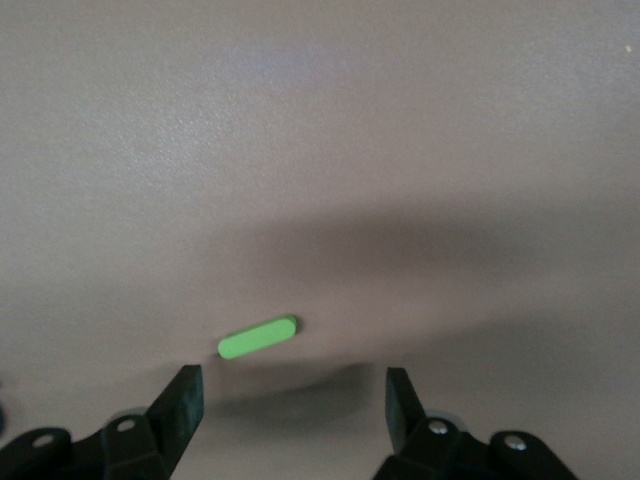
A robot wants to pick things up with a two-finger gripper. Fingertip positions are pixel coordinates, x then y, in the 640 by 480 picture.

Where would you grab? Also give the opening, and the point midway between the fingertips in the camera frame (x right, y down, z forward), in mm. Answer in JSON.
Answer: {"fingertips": [[244, 298], [272, 366]], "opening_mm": 31, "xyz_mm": [-26, 38, 160]}

